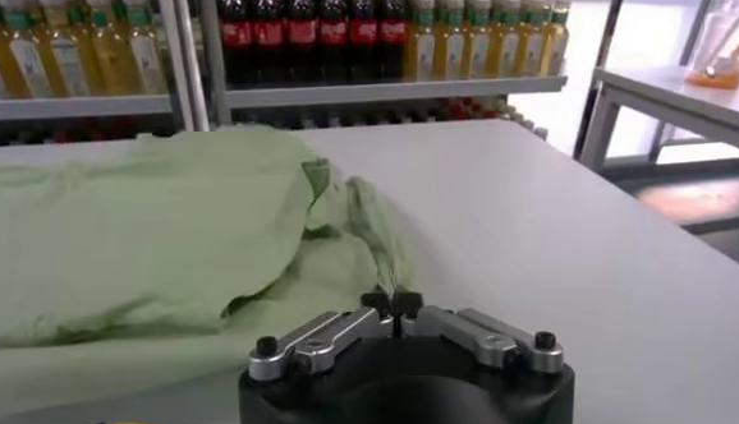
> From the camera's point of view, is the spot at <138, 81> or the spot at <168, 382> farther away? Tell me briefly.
Probably the spot at <138, 81>.
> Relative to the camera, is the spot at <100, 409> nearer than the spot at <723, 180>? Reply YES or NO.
YES.
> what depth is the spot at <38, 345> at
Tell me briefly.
24.0 cm from the camera.
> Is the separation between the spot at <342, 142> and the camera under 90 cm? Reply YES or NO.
YES.
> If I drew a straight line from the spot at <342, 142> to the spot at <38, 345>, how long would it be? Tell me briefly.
Approximately 35.9 cm.
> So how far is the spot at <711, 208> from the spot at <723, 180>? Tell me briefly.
approx 43.1 cm
